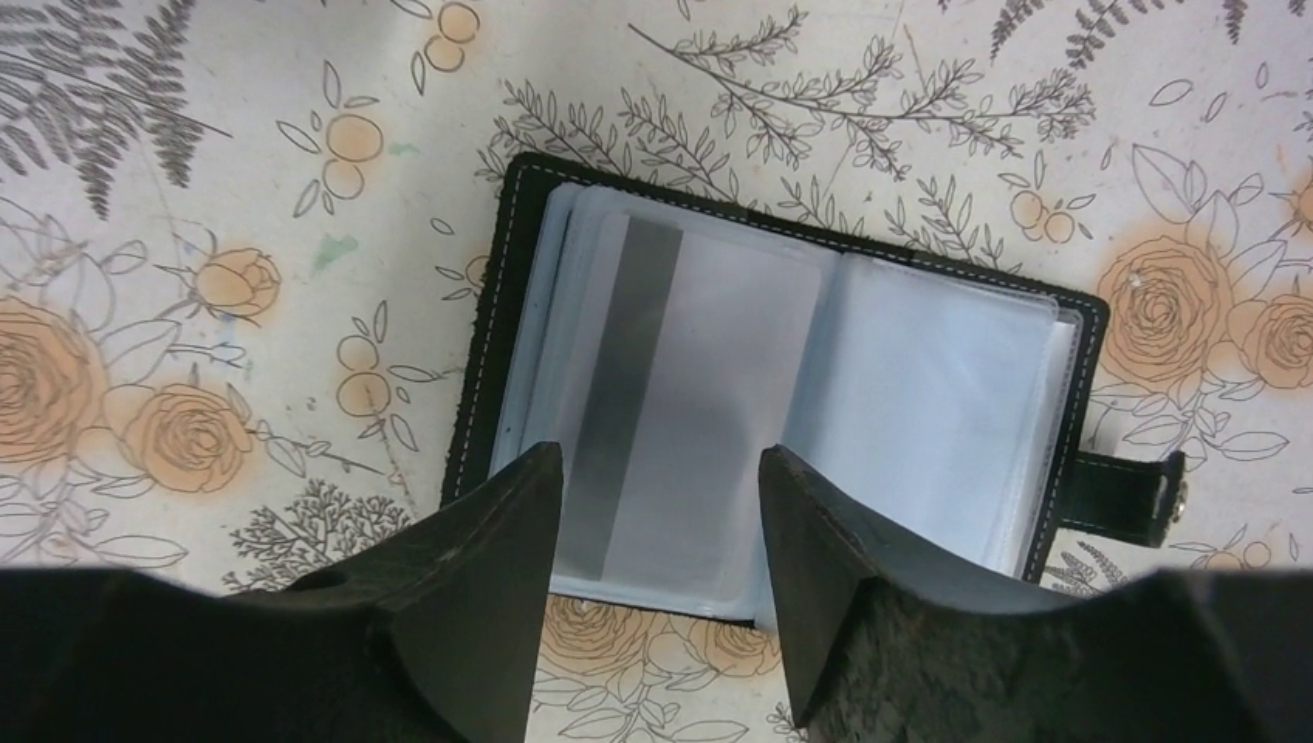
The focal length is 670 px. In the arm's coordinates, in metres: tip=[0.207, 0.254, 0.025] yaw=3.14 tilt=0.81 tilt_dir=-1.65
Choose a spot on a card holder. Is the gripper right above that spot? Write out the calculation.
Card holder: at (703, 332)
Spot straight below the gripper: (656, 452)
Offset right in the image ≈ 0.011 m
Offset up in the image ≈ 0.029 m
Image right, in the arm's axes = (cos(yaw), sin(yaw)) = (cos(3.14), sin(3.14)) = (-1.000, 0.002)
Image up, in the arm's axes = (-sin(yaw), cos(yaw)) = (-0.002, -1.000)
Move = offset right × image right + offset up × image up = 0.011 × (-1.000, 0.002) + 0.029 × (-0.002, -1.000) = (-0.011, -0.029) m
Goal = tip + move = (0.207, 0.254) + (-0.011, -0.029) = (0.196, 0.225) m
Length of the move = √((-0.011)² + (-0.029)²) = 0.031 m
Lined up (within 0.02 m)? 0.031 ≥ 0.02, so no
